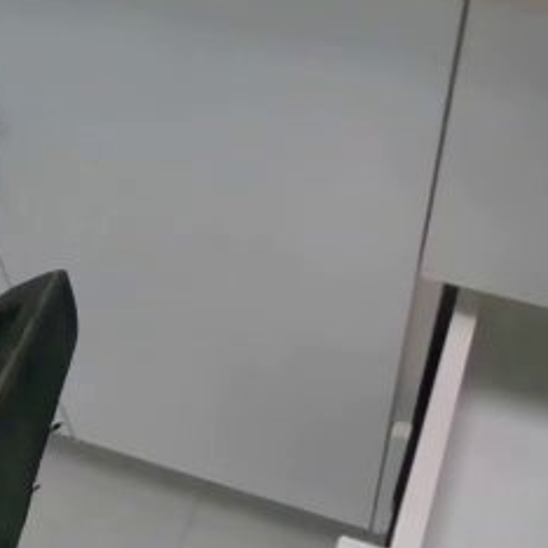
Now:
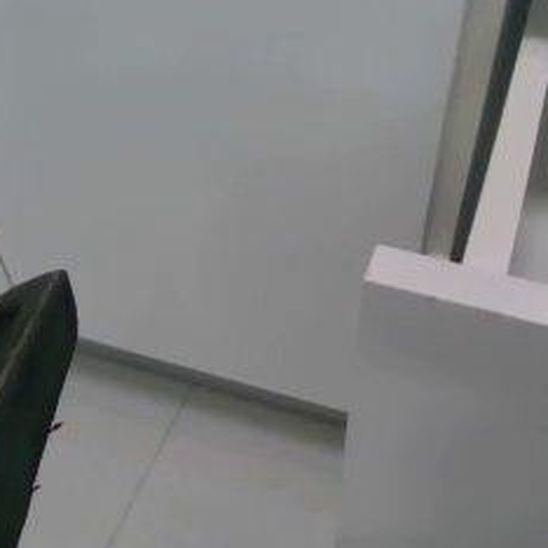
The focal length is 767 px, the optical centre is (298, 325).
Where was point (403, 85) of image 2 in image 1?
[371, 330]
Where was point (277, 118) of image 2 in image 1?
[279, 338]
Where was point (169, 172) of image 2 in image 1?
[196, 360]
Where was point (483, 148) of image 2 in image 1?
[430, 368]
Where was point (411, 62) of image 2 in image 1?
[376, 319]
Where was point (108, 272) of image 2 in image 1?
[144, 414]
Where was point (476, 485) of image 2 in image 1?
out of view
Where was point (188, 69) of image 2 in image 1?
[213, 305]
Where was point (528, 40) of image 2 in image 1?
[457, 314]
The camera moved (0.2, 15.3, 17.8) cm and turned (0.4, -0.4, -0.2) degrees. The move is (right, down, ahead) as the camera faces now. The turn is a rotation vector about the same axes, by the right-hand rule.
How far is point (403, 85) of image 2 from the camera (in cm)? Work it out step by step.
Same point in image 1: (371, 330)
Lens distortion: small
Without the rotation = (371, 330) rotated by (-0.4, 0.4, 0.2) degrees = (376, 336)
Shift in y = 336 - 85 = 251 px
Pixels from centre = 336 - 325 = 11 px
Depth = (focal length × move down - pixels from centre × move ahead) / shift = (767 × 15.3 - 11 × 17.8) / 251 = (11735.1 - 195.8) / 251 = 11539.3 / 251 = 46.0 cm
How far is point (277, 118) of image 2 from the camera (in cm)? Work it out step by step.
Same point in image 1: (279, 338)
Lens distortion: small
Without the rotation = (279, 338) rotated by (-0.4, 0.4, 0.2) degrees = (284, 343)
Shift in y = 343 - 118 = 225 px
Pixels from centre = 343 - 325 = 18 px
Depth = (focal length × move down - pixels from centre × move ahead) / shift = (767 × 15.3 - 18 × 17.8) / 225 = (11735.1 - 320.4) / 225 = 11414.7 / 225 = 50.7 cm
